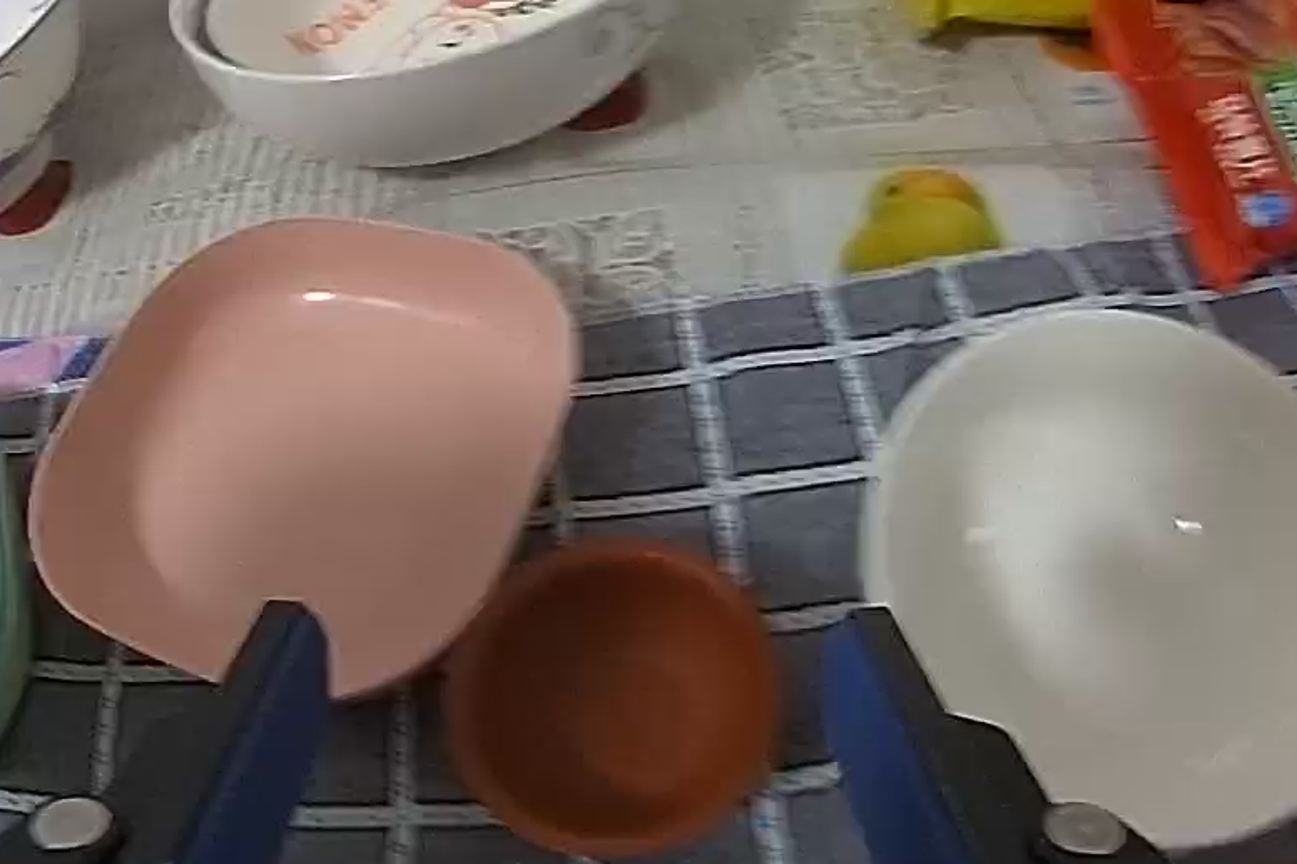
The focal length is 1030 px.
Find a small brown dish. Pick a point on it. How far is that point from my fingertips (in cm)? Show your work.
Where the fingertips would meet: pixel (586, 647), depth: about 12.9 cm
Small brown dish: pixel (617, 675), depth: about 23.1 cm
Forward = object depth - fingertip depth = 23.1 - 12.9 = 10.2 cm
Right of the fingertips: about 0.8 cm
Down from the fingertips: about 3.6 cm
Distance = sqrt(forward^2 + right^2 + down^2) = sqrt(10.2^2 + 0.8^2 + 3.6^2) = 10.8 cm
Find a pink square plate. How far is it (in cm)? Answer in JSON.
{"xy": [328, 411], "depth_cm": 29.5}
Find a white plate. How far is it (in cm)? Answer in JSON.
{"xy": [1127, 548], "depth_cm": 21.8}
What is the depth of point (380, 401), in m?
0.294
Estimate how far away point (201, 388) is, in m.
0.304
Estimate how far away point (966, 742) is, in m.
0.086
